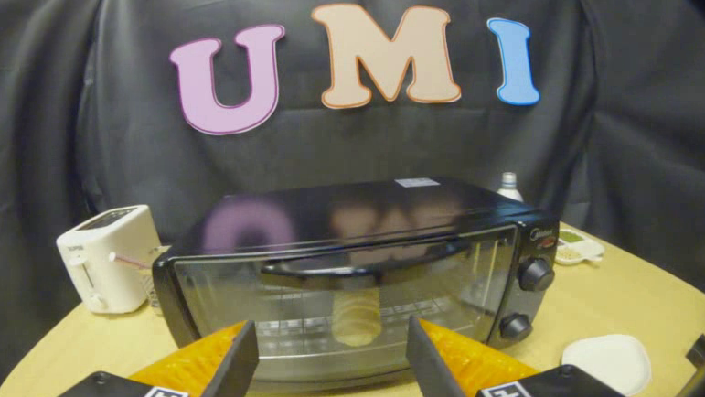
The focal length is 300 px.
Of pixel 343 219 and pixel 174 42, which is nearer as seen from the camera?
pixel 343 219

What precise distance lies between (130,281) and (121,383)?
42.9 centimetres

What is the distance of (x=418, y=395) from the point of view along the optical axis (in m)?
0.232

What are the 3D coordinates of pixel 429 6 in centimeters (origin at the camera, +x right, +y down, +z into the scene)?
(21.3, -58.5, 62.1)

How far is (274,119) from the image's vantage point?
664 mm

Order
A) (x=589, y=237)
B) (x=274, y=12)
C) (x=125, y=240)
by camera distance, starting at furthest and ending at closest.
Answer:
(x=274, y=12) > (x=589, y=237) > (x=125, y=240)

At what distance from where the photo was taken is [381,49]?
64.4cm

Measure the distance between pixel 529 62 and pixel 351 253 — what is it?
2.912ft

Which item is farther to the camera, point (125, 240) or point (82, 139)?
point (82, 139)

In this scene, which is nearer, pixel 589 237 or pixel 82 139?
pixel 589 237

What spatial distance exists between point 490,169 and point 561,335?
0.573 metres

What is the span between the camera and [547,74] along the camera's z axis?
0.700m

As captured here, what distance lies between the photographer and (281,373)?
0.724 ft

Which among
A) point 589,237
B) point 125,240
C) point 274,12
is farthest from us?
point 274,12

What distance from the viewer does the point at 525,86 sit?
70.5 cm

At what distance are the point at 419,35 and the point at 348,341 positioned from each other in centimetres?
76.1

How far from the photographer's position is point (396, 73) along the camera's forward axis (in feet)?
2.178

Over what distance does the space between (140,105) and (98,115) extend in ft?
0.526

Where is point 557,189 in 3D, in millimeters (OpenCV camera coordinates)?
(661, -38, 802)

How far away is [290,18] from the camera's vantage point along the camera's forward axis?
599 millimetres

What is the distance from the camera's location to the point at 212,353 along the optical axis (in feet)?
0.322

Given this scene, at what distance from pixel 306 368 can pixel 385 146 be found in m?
0.593

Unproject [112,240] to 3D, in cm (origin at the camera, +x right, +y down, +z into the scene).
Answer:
(-36.9, 7.1, 34.8)
